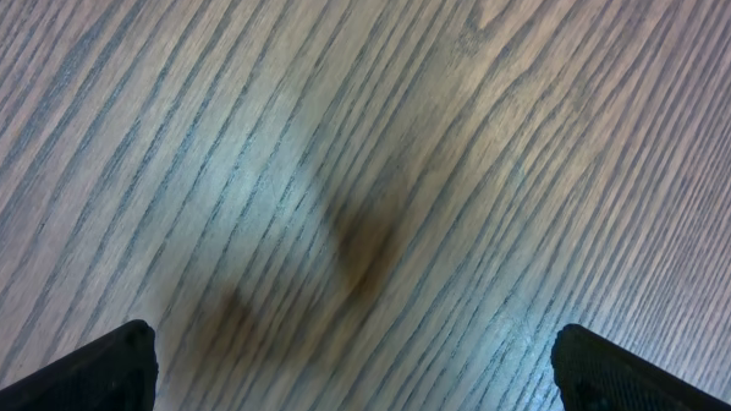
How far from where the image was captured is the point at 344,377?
0.148 m

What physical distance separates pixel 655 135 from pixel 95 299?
0.221m

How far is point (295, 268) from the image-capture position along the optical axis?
0.146 metres

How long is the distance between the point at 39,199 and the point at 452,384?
0.164m

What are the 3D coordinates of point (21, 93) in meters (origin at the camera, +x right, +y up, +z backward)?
(-0.121, 0.039, -0.137)

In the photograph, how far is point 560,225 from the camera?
15.4 centimetres

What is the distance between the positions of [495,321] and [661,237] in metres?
0.076

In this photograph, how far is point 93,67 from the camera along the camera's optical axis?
0.139 meters

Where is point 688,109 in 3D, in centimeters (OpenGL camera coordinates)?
(13.1, 3.9, -15.8)

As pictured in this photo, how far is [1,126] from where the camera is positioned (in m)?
0.136

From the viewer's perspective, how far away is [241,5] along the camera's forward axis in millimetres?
143

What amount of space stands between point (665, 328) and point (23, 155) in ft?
0.819

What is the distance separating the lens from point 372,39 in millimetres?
147

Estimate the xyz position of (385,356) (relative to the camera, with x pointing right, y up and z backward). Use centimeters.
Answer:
(0.8, -5.6, -14.9)

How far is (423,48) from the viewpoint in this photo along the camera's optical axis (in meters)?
0.149

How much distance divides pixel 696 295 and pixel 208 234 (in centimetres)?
19.2

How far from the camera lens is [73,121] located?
0.138m

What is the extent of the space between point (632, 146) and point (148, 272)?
190mm
